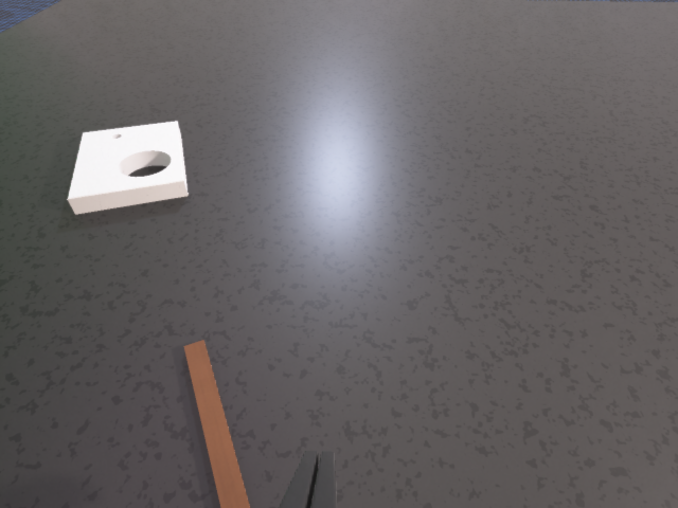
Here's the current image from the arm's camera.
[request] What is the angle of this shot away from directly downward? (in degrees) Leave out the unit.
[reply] 47
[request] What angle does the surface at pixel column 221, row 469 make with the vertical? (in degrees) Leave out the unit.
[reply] 90
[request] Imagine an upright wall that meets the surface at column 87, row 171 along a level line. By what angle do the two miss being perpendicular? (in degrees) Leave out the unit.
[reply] 0
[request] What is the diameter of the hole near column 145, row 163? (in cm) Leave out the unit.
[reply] 3.2
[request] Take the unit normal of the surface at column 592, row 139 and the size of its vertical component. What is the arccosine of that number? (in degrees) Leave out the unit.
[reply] 0
